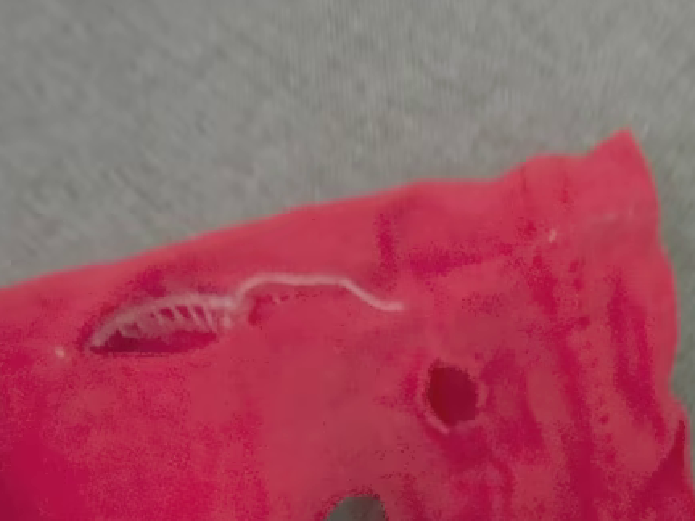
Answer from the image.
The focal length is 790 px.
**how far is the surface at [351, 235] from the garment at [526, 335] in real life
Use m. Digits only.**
0.031

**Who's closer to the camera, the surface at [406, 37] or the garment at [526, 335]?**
garment at [526, 335]

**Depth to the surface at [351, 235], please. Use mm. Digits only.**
127

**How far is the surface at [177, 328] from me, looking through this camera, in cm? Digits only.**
12.6

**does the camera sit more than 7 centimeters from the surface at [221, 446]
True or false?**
true

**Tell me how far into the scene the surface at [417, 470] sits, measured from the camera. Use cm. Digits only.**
11.0

